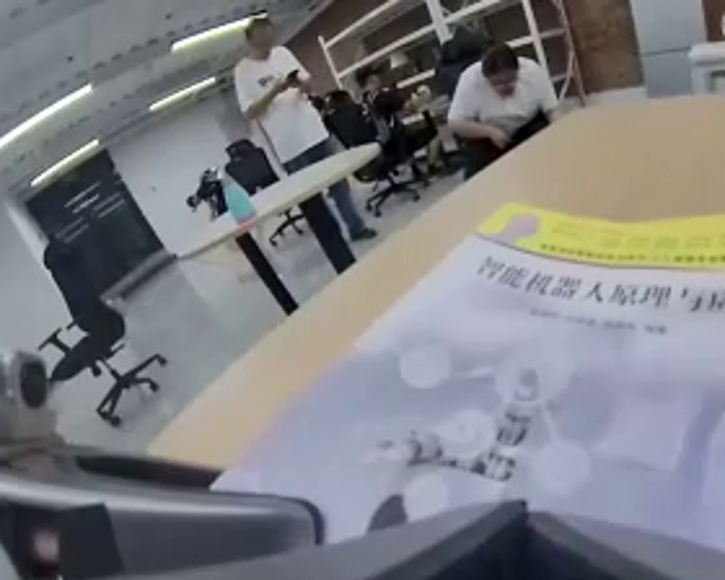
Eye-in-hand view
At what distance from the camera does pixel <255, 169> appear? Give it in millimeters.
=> Approx. 4205 mm
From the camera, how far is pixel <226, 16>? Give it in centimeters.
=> Approx. 496.3 cm
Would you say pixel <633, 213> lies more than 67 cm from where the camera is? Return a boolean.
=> False
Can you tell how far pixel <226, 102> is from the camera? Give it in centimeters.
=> Approx. 764.1 cm
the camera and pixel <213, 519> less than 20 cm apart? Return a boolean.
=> True
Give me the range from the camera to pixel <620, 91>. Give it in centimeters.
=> Approx. 289.6 cm
